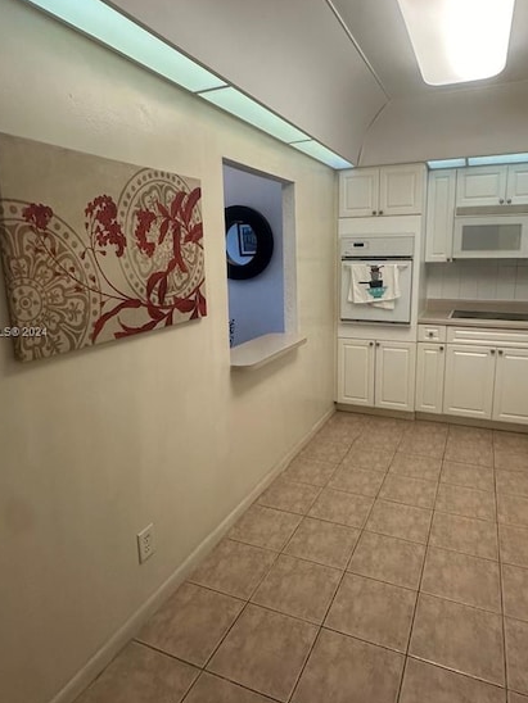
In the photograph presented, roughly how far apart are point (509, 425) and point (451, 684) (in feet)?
7.72

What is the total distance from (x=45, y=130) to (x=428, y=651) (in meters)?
2.21

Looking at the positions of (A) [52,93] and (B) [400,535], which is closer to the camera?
(A) [52,93]

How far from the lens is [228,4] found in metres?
1.50

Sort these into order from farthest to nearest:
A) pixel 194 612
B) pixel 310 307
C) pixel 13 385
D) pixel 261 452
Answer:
1. pixel 310 307
2. pixel 261 452
3. pixel 194 612
4. pixel 13 385

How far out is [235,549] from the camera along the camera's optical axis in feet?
7.23

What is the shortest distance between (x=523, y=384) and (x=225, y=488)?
2.39m

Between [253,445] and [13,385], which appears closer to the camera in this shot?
[13,385]

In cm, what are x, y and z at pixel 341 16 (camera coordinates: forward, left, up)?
(182, -36, 154)

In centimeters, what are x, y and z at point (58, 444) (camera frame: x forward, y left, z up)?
(139, 64, -29)

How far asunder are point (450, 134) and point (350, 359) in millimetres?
1926

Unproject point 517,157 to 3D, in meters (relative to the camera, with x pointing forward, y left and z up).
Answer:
(2.88, -1.86, 1.43)

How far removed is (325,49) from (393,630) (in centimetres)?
268

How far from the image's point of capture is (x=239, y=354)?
8.00 ft

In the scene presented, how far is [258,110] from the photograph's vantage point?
2012 mm

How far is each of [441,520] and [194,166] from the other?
224 cm

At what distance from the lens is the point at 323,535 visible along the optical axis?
2266 millimetres

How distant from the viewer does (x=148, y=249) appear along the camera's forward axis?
160 cm

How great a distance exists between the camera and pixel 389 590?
6.15ft

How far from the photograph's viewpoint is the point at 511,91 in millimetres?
2645

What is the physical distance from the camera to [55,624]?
1.46m

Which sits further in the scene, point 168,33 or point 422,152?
point 422,152

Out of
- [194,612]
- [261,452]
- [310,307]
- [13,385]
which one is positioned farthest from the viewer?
[310,307]
